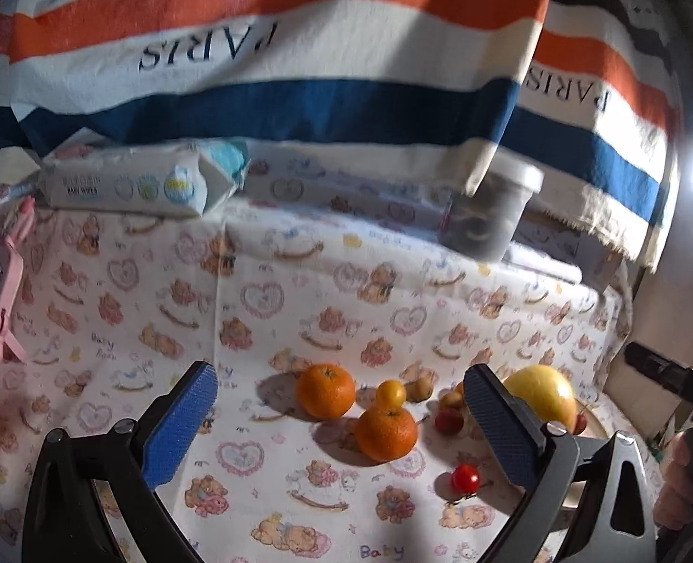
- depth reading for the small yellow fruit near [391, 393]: 10.0 inches
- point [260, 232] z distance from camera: 8.5 inches
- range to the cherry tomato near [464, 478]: 7.0 inches
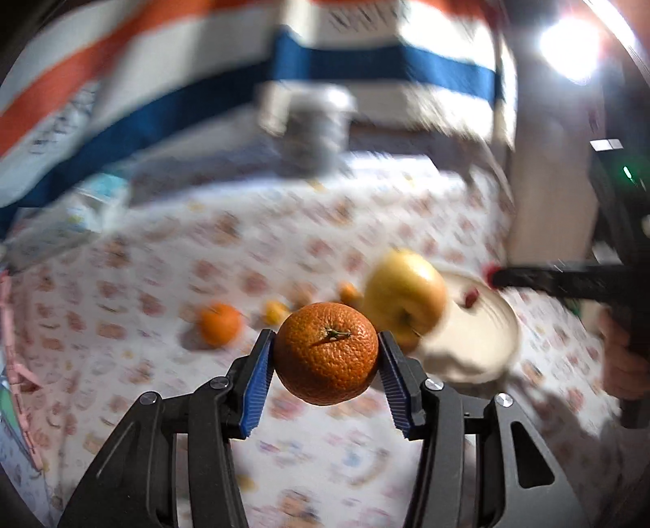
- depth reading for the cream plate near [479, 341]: 9.4 inches
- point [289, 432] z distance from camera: 6.7 inches
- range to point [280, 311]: 10.9 inches
